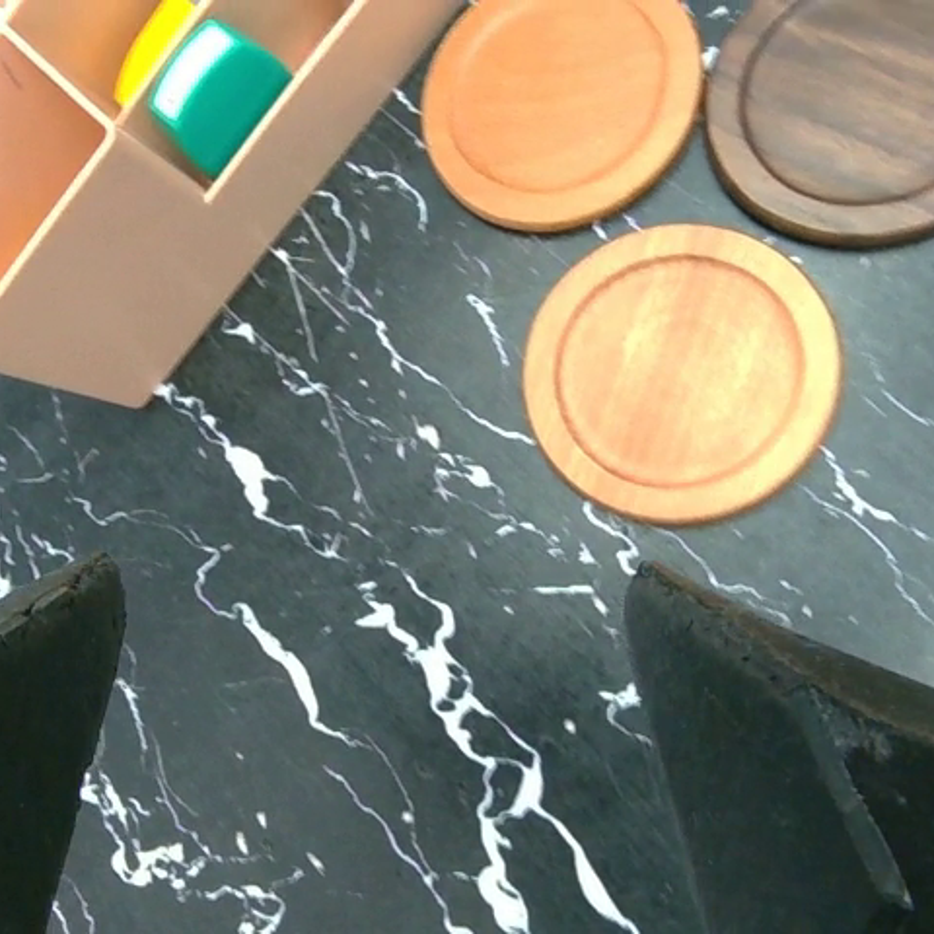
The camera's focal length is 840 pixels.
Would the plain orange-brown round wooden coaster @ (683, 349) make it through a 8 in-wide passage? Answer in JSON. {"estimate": true}
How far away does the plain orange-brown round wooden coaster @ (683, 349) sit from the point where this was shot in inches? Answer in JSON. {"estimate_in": 9.7}
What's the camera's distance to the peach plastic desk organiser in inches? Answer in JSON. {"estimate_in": 9.5}
